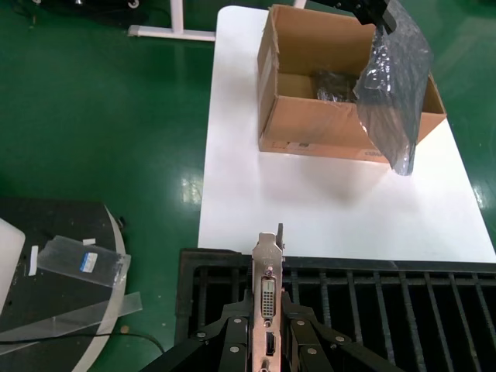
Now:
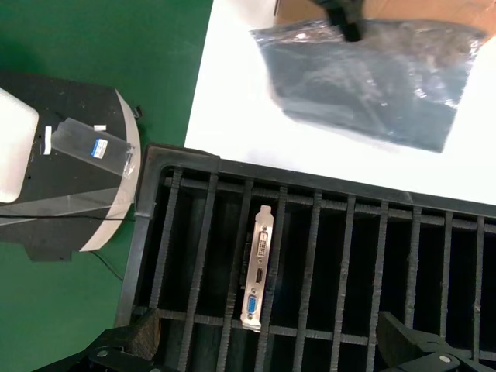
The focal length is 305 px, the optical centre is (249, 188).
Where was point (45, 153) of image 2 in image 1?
[30, 274]
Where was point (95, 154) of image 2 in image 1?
[84, 269]
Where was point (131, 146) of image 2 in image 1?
[121, 256]
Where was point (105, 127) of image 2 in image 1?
[94, 240]
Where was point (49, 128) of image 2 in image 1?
[35, 247]
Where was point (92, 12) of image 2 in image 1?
[75, 138]
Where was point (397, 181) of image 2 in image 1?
[377, 255]
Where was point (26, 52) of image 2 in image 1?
[8, 178]
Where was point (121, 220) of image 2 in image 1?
[108, 335]
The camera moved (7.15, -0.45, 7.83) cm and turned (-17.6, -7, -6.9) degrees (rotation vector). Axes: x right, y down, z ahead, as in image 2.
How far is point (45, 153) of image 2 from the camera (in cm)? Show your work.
In image 1: (30, 274)
Lens distortion: small
Corrected for the turn = (30, 274) rotated by (17.6, 7, 6.9) degrees = (84, 154)
Parallax in x = 84 - 45 = 39 px
Pixels from centre = 84 - 249 = -165 px
Depth = (focal length × move right - pixels from centre × move ahead) / parallax = (305 × 7.15 - (-165) × 7.83) / 39 = (2180.75 - (-1291.95)) / 39 = 3472.7 / 39 = 89.0 cm
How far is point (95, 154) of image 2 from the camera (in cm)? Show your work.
In image 1: (84, 269)
Lens distortion: small
Corrected for the turn = (84, 269) rotated by (17.6, 7, 6.9) degrees = (130, 155)
Parallax in x = 130 - 95 = 35 px
Pixels from centre = 130 - 249 = -119 px
Depth = (focal length × move right - pixels from centre × move ahead) / parallax = (305 × 7.15 - (-119) × 7.83) / 35 = (2180.75 - (-931.77)) / 35 = 3112.52 / 35 = 88.9 cm
